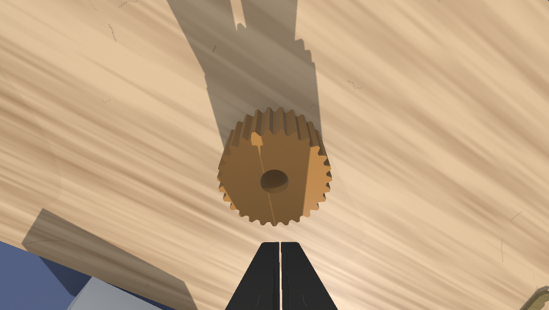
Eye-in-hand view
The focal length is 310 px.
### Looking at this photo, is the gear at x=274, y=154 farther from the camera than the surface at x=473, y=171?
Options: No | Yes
No

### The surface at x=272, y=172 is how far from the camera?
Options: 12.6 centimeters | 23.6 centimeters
12.6 centimeters

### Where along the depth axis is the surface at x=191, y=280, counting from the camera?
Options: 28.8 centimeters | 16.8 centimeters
16.8 centimeters

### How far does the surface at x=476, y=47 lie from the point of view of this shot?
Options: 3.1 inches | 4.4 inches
4.4 inches

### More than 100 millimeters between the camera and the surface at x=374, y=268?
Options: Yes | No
Yes

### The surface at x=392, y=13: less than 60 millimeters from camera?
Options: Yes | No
No

